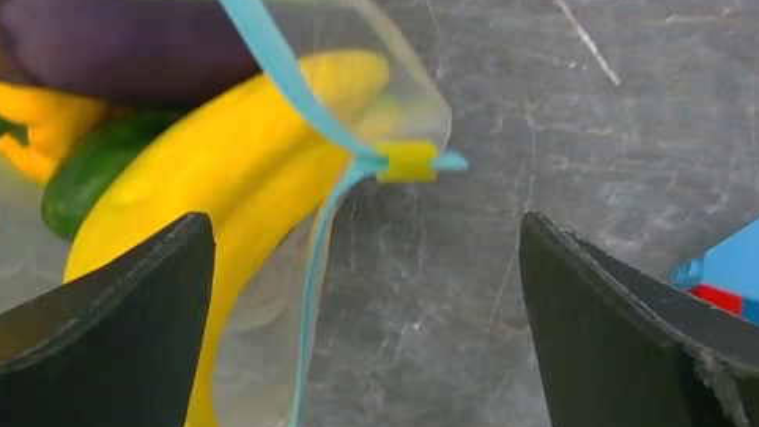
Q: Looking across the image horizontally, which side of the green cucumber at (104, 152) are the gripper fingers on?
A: Right.
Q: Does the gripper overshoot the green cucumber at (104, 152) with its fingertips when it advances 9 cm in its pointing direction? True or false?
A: True.
